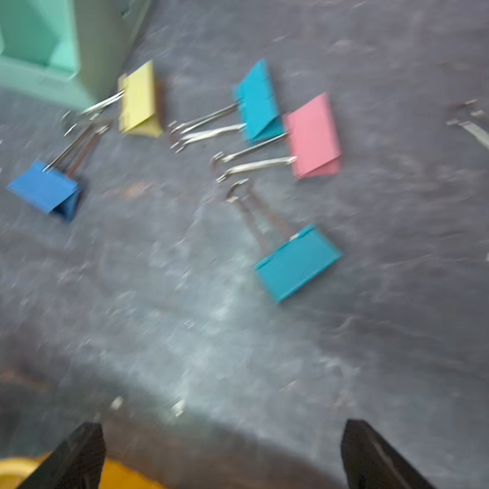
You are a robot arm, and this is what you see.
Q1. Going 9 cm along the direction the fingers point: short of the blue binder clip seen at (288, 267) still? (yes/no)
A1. Yes.

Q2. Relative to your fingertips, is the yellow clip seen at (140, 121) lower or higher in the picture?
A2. Higher.

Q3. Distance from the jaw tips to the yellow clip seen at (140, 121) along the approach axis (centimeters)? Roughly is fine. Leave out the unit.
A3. 22

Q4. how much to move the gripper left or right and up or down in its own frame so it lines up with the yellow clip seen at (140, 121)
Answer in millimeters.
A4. 68 left, 76 up

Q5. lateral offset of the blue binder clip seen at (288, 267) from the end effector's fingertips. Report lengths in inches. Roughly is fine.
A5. 2 right

